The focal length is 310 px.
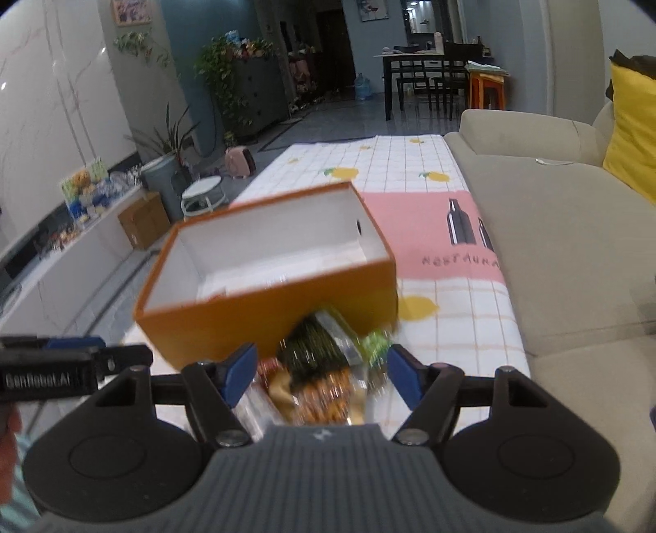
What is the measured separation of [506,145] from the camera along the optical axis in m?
0.784

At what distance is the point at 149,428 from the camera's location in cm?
5.4

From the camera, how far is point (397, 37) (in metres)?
3.521

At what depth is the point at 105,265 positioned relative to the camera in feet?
4.563

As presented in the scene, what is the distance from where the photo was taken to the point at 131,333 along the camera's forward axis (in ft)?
1.450

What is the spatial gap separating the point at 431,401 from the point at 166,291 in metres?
0.392

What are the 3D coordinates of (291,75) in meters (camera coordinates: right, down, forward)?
(-0.518, -3.244, 4.158)

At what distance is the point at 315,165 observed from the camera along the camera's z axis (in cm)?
85.8

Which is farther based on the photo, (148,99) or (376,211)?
(148,99)

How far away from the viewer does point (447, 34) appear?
3.267 metres

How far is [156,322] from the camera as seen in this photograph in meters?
0.299

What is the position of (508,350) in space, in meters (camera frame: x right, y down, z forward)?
(0.215, 0.085, 0.304)

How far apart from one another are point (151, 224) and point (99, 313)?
24.51 inches

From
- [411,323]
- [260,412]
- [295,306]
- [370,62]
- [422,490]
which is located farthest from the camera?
[370,62]

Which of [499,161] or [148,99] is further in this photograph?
[148,99]

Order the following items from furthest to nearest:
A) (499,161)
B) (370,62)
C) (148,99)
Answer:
(370,62)
(148,99)
(499,161)

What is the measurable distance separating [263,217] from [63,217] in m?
1.663

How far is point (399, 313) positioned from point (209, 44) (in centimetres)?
332.5

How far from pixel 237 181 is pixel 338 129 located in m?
1.331

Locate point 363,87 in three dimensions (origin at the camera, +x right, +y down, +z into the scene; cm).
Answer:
(61.2, -291.0, 405.3)

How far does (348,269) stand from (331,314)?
50 mm

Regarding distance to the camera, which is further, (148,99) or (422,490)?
(148,99)

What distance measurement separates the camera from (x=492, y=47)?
2064 mm
